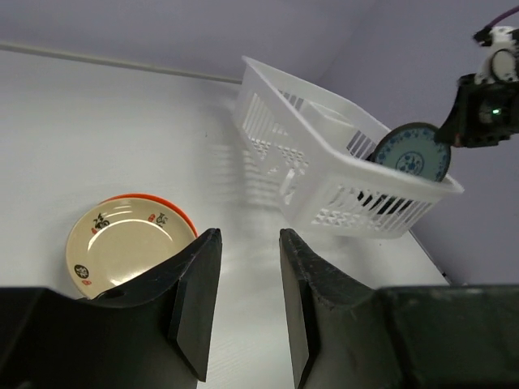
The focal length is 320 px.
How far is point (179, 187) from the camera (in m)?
0.522
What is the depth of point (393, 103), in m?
0.851
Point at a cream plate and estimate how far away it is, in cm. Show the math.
Position in the image: (123, 237)
Opposite edges: (68, 268), (172, 210)
Size in the image = √((172 − 68)² + (268 − 210)²) = 119 px
Physical size ≈ 13.9 cm
Depth = focal length × physical size ÷ size in the image = 320 × 13.9 ÷ 119 = 37.4 cm
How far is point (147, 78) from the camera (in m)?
0.657
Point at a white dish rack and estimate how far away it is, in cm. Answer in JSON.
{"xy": [310, 139], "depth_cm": 42.6}
